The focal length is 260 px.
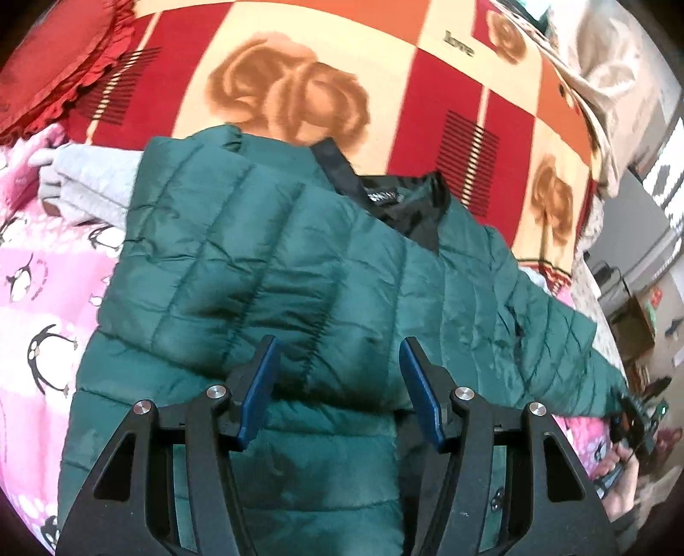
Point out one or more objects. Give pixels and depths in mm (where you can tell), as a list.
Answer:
- green puffy jacket (299, 265): 179 mm
- pink penguin blanket (38, 291)

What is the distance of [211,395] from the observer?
7.1 centimetres

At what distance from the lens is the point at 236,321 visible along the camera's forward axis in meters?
0.15

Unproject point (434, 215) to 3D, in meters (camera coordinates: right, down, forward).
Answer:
(0.109, -0.073, 0.277)

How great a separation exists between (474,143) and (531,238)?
0.23 metres

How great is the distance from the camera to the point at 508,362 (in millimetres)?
252

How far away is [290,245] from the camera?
0.18 meters

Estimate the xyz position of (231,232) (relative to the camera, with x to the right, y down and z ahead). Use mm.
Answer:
(-74, -33, 170)

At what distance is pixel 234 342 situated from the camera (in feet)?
0.48

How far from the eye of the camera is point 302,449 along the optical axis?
4.93 inches

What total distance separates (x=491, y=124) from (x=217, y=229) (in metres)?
0.42

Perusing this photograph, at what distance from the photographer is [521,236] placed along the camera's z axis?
1.318 ft

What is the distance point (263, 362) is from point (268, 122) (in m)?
0.28

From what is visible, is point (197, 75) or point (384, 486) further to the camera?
point (197, 75)

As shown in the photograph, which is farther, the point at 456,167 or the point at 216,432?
the point at 456,167

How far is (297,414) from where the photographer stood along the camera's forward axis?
140mm

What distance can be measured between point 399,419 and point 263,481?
0.328 ft

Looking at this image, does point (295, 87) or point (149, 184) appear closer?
point (149, 184)
